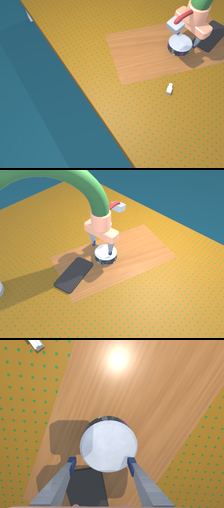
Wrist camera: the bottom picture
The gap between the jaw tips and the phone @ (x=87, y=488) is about 10.0 cm.
